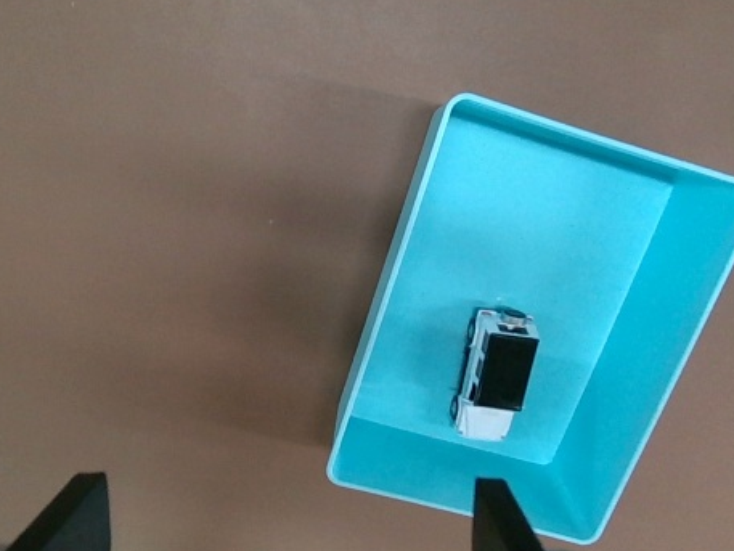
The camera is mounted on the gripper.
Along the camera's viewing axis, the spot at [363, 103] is 51.9 centimeters out.
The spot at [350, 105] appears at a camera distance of 51.8 centimeters.
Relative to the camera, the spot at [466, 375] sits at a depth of 57.5 centimeters.
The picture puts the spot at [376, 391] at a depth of 59.5 centimeters.
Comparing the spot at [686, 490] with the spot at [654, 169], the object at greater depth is the spot at [686, 490].
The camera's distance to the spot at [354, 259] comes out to 55.7 centimeters.
